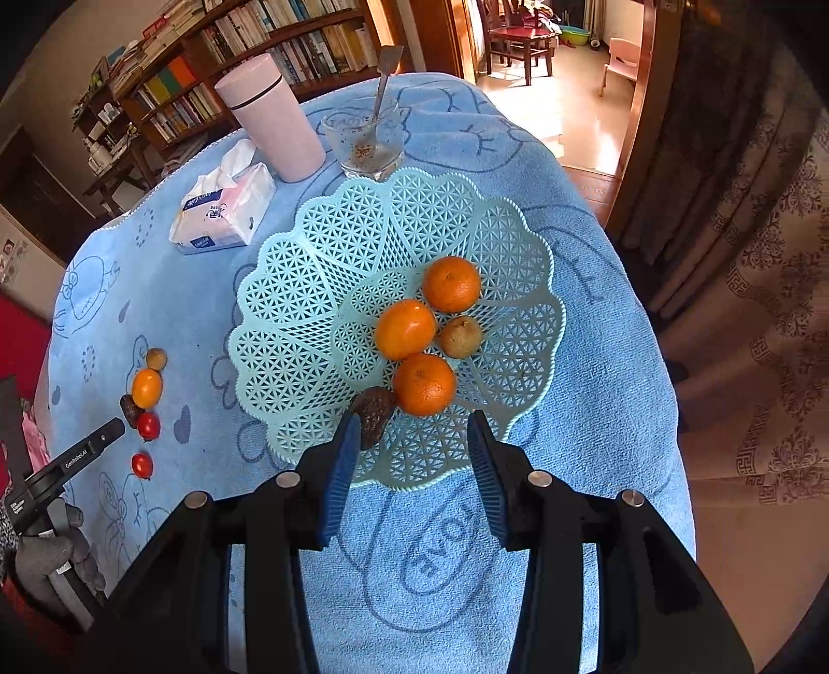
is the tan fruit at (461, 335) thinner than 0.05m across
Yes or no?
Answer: Yes.
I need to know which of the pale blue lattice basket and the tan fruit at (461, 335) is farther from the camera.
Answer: pale blue lattice basket
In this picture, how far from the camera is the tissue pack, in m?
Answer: 0.265
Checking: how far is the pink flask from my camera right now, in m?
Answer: 0.202
